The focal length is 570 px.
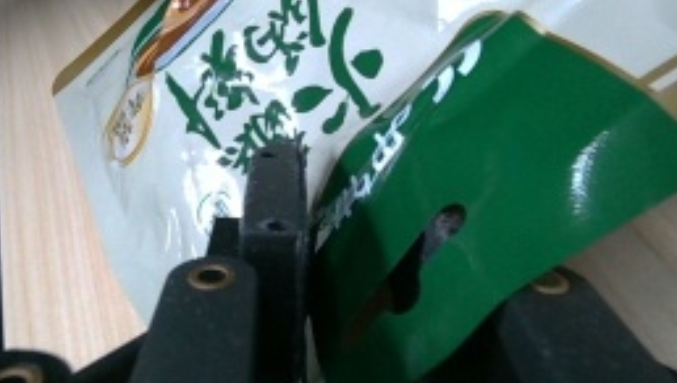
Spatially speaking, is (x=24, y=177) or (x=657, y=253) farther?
(x=24, y=177)

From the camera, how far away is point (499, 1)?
0.093 metres

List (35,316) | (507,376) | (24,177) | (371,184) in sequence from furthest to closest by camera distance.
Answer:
(24,177), (35,316), (371,184), (507,376)

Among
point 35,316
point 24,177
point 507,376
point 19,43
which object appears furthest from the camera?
point 19,43

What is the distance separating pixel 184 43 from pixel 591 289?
123mm

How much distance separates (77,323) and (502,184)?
0.397 feet

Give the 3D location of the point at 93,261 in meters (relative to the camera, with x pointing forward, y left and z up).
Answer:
(0.154, 0.068, -0.019)

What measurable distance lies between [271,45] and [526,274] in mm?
93

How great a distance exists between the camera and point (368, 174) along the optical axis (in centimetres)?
9.0

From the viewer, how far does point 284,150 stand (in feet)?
0.313

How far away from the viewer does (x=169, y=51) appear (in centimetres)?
15.9

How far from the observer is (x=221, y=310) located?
0.065 meters

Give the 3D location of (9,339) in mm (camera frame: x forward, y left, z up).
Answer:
(159, 95, -43)

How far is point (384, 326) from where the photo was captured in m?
0.079

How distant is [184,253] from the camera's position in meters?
0.122

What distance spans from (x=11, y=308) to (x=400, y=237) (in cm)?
13.8

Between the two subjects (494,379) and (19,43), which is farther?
(19,43)

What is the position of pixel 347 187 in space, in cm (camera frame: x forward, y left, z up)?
(9.3, -0.1, 0.1)

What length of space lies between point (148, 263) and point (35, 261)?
5.1cm

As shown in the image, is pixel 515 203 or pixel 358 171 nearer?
pixel 515 203

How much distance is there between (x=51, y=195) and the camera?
0.177 metres

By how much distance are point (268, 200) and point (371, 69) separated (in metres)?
0.054

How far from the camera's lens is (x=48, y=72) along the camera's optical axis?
211mm
